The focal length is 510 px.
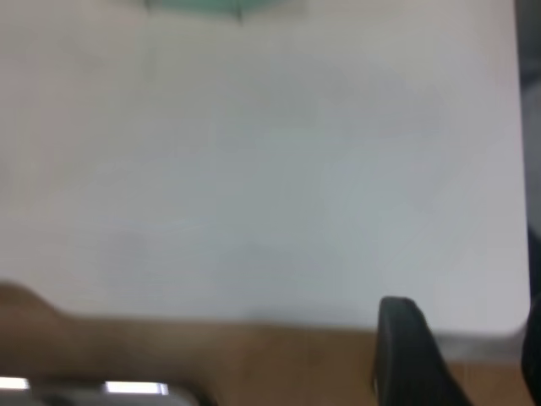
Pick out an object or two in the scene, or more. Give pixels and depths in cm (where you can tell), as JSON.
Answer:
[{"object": "green plate", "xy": [204, 8]}, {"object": "wooden floor", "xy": [170, 355], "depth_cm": 41.9}]

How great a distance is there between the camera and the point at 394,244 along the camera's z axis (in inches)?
17.96

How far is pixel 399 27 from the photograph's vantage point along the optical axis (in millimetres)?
503

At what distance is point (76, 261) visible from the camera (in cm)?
42.5

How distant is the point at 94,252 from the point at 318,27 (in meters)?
0.29

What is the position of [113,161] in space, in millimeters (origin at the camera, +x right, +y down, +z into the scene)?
(-132, -40, 446)

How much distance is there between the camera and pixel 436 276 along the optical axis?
0.45 meters

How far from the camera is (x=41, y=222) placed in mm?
429

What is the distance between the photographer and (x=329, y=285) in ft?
1.45

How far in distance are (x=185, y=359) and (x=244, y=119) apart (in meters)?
0.21

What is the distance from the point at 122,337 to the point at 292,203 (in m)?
0.18

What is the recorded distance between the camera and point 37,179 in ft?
1.43

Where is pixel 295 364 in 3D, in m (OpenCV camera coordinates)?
(0.024, 0.131, 0.428)

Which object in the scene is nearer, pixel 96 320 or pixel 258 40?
pixel 96 320

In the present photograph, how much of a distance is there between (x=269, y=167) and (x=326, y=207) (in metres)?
0.06

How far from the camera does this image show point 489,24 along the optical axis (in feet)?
1.69

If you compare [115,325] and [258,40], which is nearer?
[115,325]
